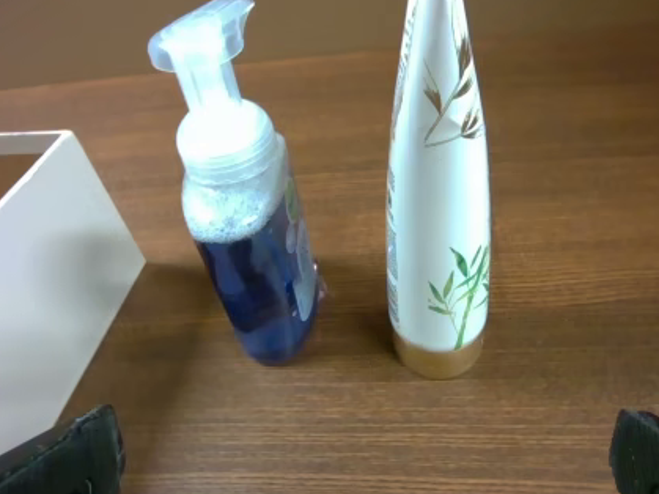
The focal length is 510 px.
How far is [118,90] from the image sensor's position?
1.909ft

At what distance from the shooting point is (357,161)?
414 millimetres

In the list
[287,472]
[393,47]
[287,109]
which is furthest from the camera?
[393,47]

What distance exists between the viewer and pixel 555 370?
0.25 meters

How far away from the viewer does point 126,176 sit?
17.63 inches

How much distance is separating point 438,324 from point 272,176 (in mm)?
96

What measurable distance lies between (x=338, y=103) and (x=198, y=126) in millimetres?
313

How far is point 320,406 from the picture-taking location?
0.26 m

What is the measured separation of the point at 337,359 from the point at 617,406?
0.14 m

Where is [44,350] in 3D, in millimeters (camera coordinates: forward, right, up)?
(266, -140, -51)

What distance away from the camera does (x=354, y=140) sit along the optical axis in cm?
43.7

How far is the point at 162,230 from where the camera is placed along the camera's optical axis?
38.5 centimetres

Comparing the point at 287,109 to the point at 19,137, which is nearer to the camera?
the point at 19,137

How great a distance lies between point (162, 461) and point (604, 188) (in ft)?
1.07

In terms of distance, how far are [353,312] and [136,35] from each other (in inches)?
17.51

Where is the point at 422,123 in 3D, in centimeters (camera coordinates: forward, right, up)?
(16.4, 3.1, 4.0)

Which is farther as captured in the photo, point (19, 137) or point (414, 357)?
point (19, 137)

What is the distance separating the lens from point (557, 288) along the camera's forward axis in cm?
28.9

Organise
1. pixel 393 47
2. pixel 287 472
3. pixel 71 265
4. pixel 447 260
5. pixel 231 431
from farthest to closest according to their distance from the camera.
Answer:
pixel 393 47
pixel 71 265
pixel 231 431
pixel 287 472
pixel 447 260

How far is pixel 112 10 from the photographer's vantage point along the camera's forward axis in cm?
55.9

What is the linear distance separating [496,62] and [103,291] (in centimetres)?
42.3

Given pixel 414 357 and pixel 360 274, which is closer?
pixel 414 357

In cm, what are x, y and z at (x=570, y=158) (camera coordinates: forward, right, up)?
(37.7, 18.6, 6.9)
